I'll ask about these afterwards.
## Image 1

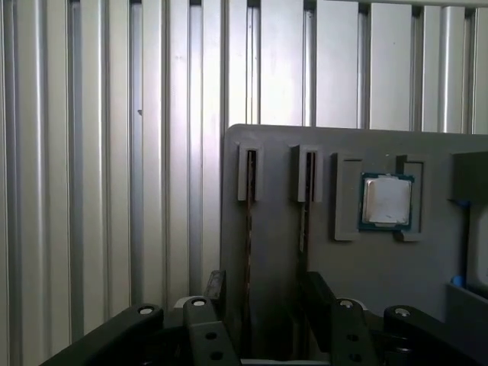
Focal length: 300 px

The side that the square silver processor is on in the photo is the right.
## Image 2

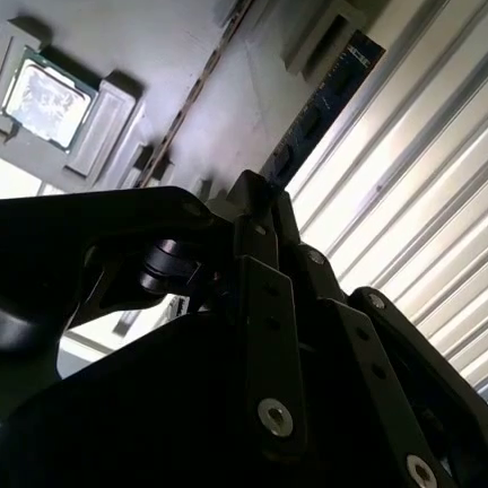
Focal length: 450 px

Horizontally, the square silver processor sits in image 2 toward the left.
